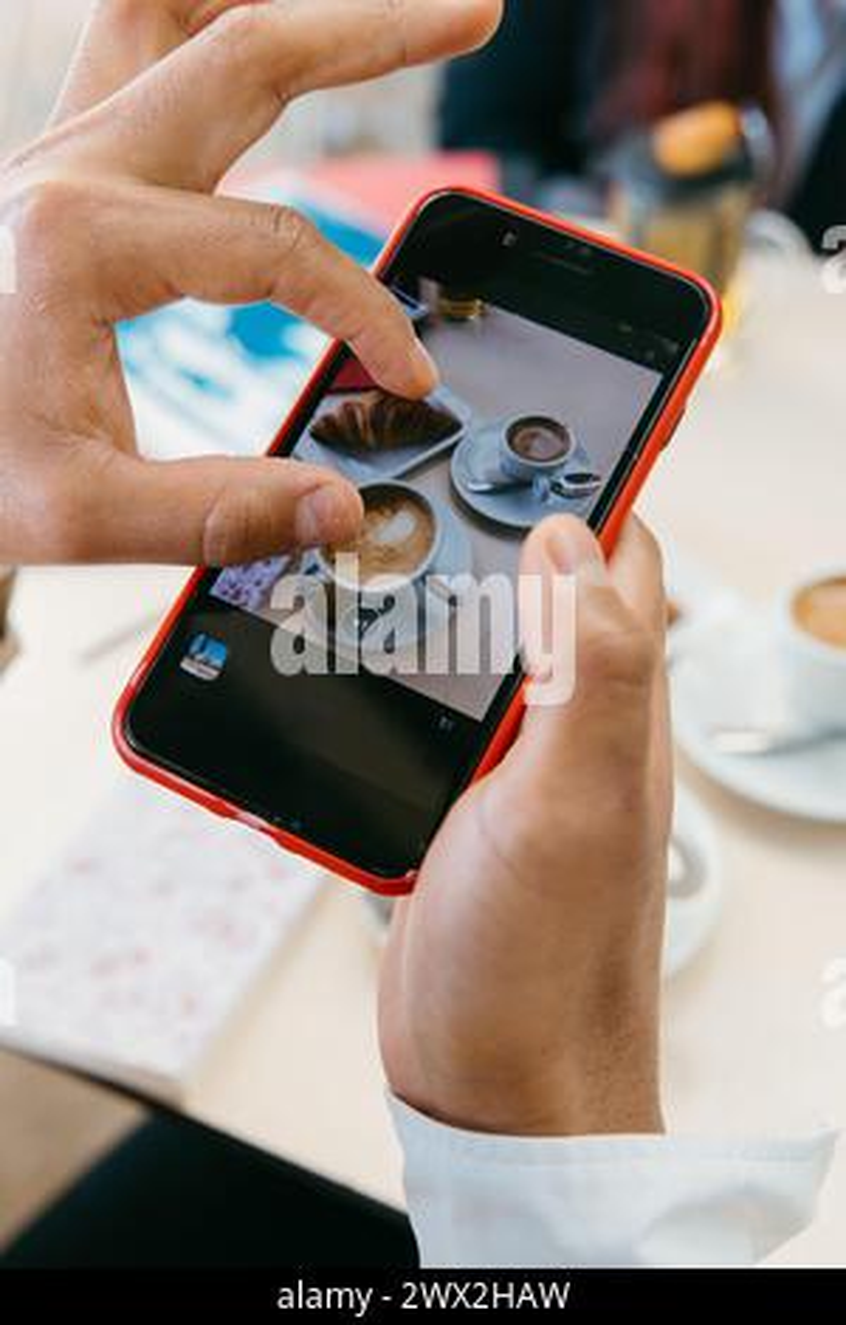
viewer distance to the red phone case	401 mm
the smartphone depth (from camera)	410 mm
Distance (the red phone case seen at [514, 711], the smartphone seen at [432, 534])	38 mm
point [325, 799] distance from lens	407 mm
depth of point [294, 71]	409 mm
